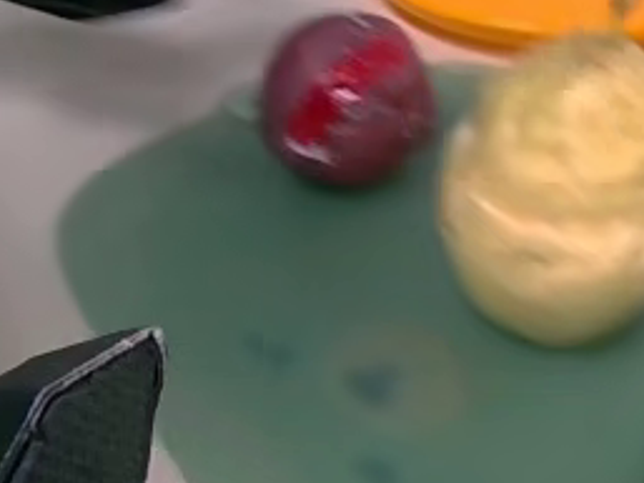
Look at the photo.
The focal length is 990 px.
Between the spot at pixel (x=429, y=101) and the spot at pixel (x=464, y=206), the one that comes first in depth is the spot at pixel (x=464, y=206).
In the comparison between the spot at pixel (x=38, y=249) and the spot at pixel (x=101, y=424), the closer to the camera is the spot at pixel (x=101, y=424).
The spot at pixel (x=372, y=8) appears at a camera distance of 463 millimeters.
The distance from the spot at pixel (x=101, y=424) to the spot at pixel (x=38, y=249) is 261 millimeters.
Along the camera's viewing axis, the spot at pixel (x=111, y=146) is 380 millimeters out.
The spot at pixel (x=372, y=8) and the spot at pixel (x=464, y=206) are 232 millimeters apart.
